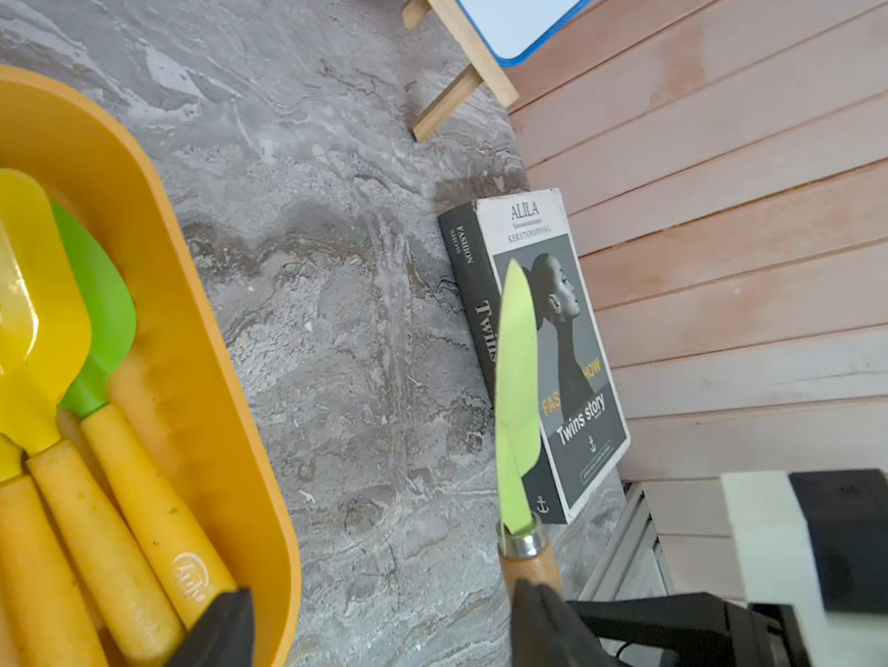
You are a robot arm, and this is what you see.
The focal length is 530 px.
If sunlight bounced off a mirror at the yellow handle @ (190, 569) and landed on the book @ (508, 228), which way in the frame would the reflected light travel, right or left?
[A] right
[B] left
[A]
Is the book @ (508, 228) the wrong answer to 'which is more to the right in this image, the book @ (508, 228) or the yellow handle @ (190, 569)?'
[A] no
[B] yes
[A]
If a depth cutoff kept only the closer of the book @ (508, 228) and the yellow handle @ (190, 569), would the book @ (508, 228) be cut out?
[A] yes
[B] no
[A]
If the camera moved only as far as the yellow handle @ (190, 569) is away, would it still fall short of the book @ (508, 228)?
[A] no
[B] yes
[B]
